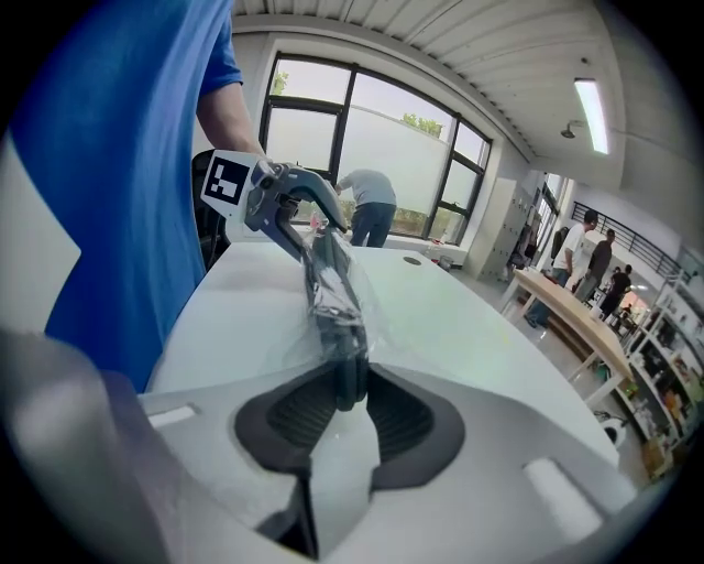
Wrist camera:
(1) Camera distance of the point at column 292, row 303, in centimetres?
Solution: 23.2 centimetres
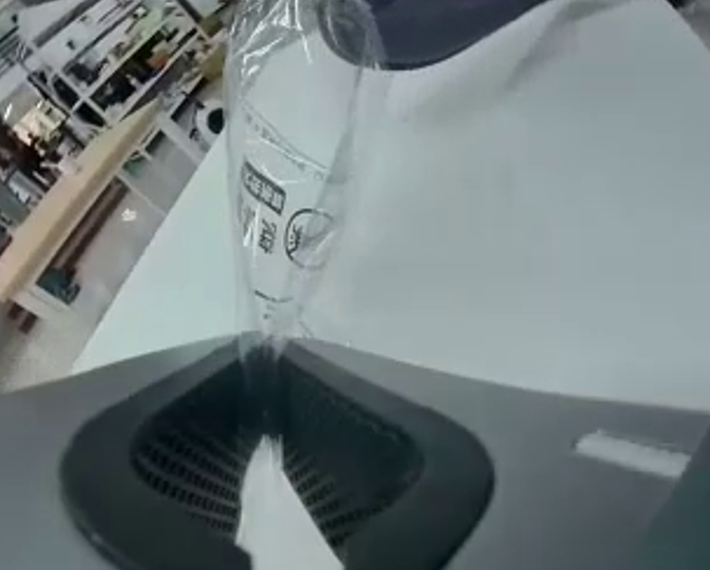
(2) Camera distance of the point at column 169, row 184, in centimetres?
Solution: 253.7 centimetres
